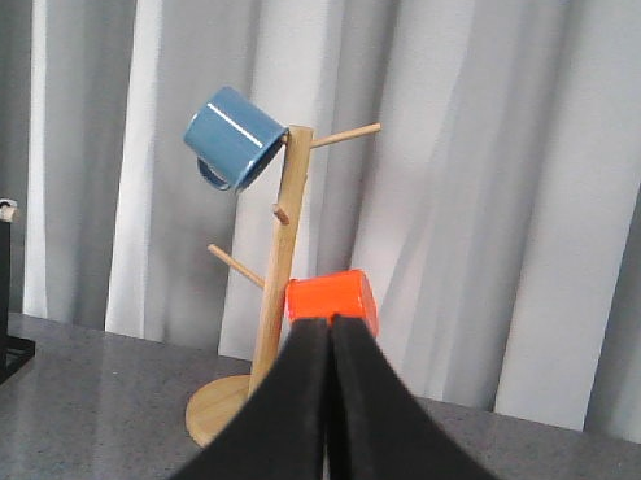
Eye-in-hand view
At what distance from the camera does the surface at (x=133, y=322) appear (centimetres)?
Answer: Approximately 75.1 centimetres
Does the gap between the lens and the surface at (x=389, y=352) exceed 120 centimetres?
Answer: Nope
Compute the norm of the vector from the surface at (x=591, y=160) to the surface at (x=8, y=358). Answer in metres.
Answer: Approximately 0.608 metres
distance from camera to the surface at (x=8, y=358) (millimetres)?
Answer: Approximately 658 millimetres
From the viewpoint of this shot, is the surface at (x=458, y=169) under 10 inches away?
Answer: Nope
